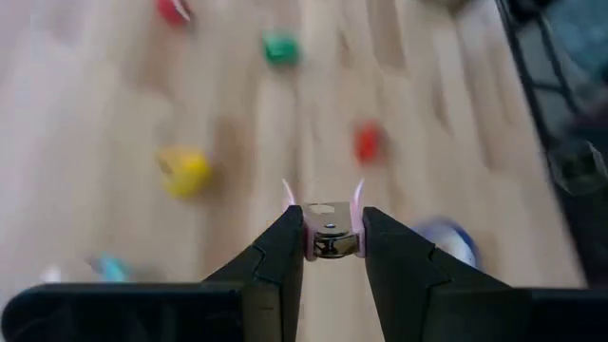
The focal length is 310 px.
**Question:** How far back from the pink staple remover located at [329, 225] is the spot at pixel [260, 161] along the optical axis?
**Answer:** The spot at pixel [260, 161] is 8 inches farther back.

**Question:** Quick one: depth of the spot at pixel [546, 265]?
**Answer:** Its depth is about 13 inches.

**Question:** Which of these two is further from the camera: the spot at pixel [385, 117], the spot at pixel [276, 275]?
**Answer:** That would be the spot at pixel [385, 117].

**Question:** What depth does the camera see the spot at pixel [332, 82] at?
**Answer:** Estimated at 14 inches.

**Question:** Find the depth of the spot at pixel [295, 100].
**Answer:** I'd say 13 inches.

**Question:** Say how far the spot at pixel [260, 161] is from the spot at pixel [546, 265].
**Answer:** About 13 inches.

